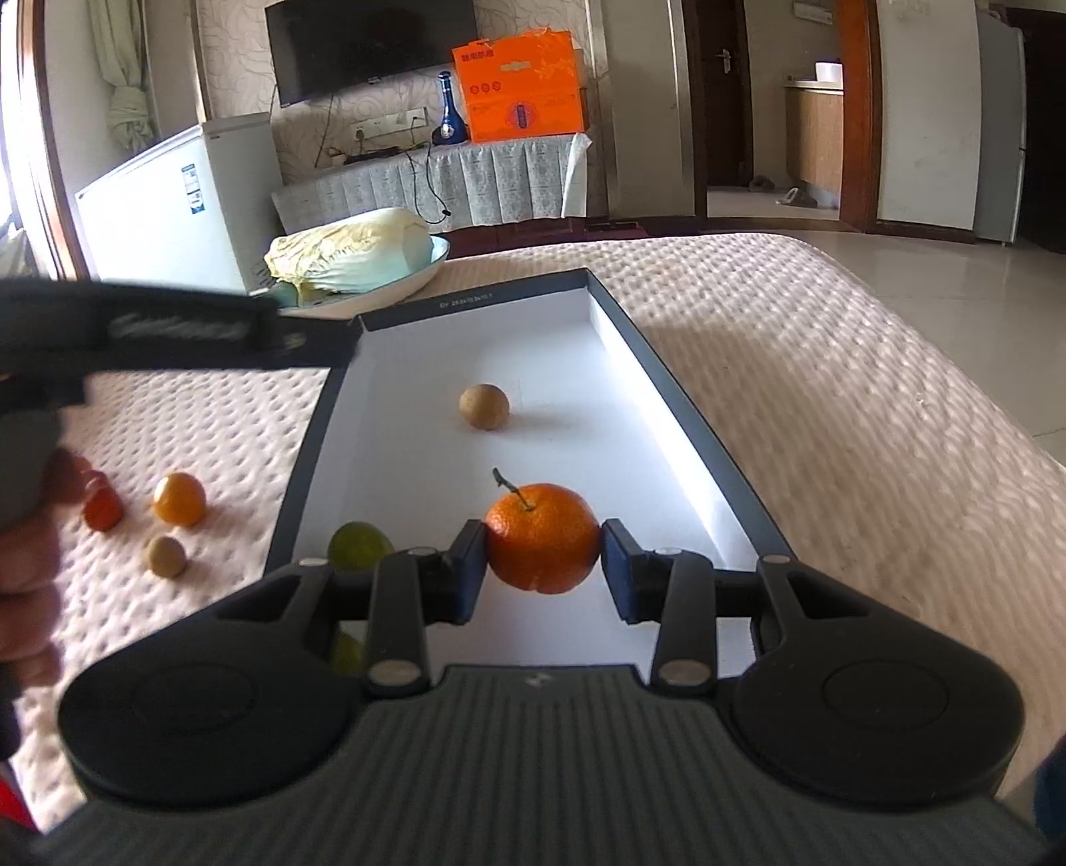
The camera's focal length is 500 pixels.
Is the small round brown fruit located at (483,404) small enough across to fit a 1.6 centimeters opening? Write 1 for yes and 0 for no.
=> 0
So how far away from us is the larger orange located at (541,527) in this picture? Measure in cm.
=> 12.4
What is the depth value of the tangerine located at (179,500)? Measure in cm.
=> 21.6
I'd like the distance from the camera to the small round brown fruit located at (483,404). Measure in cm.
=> 25.5
